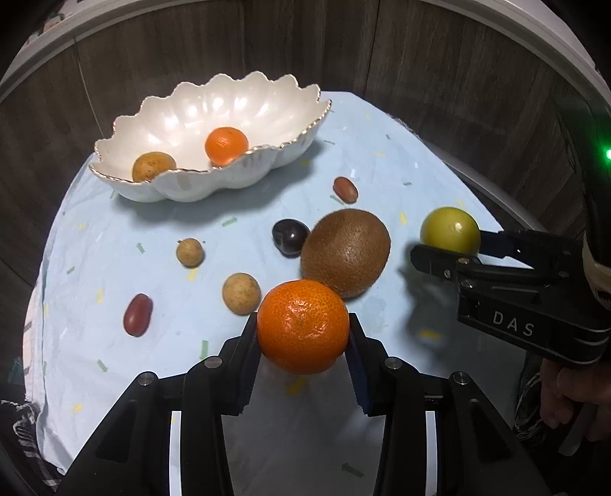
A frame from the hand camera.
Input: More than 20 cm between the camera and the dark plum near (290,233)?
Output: No
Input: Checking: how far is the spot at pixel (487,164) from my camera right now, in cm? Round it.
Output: 33 cm
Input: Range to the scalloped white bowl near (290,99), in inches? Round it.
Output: 11 in
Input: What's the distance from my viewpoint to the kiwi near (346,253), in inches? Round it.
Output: 5 in
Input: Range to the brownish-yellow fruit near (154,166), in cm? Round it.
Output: 17 cm
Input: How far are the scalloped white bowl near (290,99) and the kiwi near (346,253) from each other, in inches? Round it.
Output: 10 in
